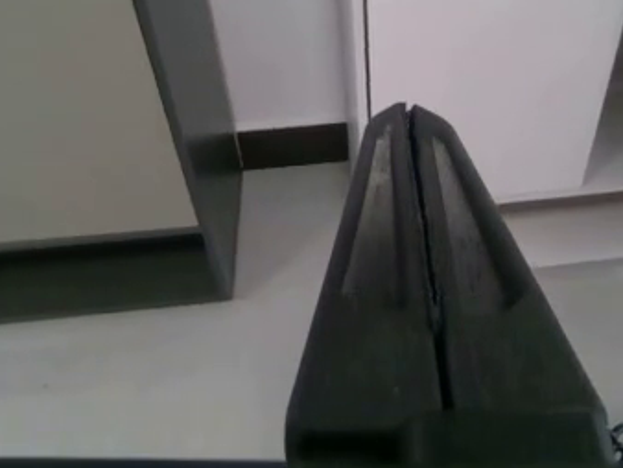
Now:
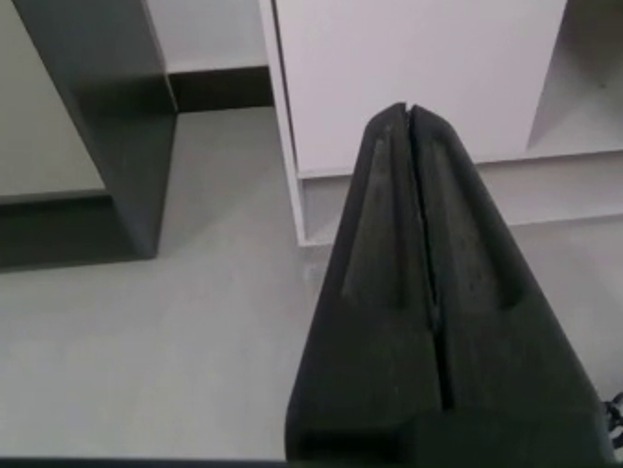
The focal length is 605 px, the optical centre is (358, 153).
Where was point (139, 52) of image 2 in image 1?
[215, 110]
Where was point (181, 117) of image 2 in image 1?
[246, 173]
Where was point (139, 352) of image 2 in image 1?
[222, 386]
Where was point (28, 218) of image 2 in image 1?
[115, 262]
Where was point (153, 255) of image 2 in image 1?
[230, 297]
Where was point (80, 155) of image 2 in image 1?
[180, 194]
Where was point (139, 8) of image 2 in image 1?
[219, 71]
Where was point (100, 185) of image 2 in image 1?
[194, 222]
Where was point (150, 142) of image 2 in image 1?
[227, 192]
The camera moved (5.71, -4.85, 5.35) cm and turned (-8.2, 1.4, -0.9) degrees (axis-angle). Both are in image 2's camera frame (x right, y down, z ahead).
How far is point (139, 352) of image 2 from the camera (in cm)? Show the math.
Match in image 1: (222, 386)
Lens distortion: small
With the camera's turn undone = (222, 386) rotated by (8.2, -1.4, 0.9) degrees = (210, 290)
Parallax in x = 210 − 139 = 71 px
Pixels from centre = 210 − 358 = -148 px
Depth = (focal length × move right − pixels from centre × move ahead) ÷ parallax = (605 × 5.71 − (-148) × 5.35) ÷ 71 = (3454.55 − (-791.8)) ÷ 71 = 4246.35 ÷ 71 = 59.8 cm
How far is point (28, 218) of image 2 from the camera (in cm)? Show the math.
Match in image 1: (115, 262)
Lens distortion: small
With the camera's turn undone = (115, 262) rotated by (8.2, -1.4, 0.9) degrees = (100, 171)
Parallax in x = 100 − 28 = 72 px
Pixels from centre = 100 − 358 = -258 px
Depth = (focal length × move right − pixels from centre × move ahead) ÷ parallax = (605 × 5.71 − (-258) × 5.35) ÷ 72 = (3454.55 − (-1380.3)) ÷ 72 = 4834.85 ÷ 72 = 67.2 cm
